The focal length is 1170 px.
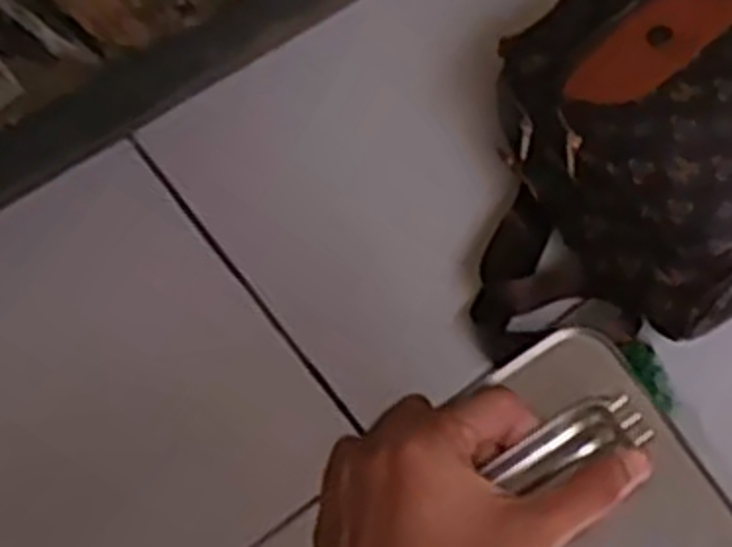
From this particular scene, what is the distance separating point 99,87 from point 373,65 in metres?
0.247

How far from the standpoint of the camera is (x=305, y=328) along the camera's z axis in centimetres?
117.9

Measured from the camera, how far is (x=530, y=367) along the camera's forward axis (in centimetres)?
42.0

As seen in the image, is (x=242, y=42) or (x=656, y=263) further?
(x=242, y=42)

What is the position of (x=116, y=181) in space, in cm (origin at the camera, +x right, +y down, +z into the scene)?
(-21.3, -8.1, 106.0)

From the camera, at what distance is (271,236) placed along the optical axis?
114.3 cm

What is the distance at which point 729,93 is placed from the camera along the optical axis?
77.2 cm

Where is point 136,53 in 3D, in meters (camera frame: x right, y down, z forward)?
(-0.189, -0.185, 1.012)

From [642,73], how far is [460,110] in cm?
36.5

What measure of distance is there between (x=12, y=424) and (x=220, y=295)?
21.9cm

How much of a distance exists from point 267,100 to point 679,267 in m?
0.459

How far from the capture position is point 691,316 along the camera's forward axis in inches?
30.56

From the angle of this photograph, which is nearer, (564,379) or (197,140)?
(564,379)

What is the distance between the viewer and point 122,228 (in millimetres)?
1088

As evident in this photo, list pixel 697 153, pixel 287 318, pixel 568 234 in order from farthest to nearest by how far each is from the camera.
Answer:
pixel 287 318
pixel 568 234
pixel 697 153

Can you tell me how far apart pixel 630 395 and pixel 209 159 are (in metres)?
0.734

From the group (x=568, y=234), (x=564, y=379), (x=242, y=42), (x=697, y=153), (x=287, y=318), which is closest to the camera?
(x=564, y=379)

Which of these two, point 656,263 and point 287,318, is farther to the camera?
point 287,318

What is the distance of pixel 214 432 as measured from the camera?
4.079 ft

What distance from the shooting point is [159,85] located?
40.60 inches

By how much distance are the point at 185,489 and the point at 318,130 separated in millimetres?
397

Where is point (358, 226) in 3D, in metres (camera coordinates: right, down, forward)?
(-0.006, -0.047, 1.166)

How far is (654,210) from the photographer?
2.546 feet
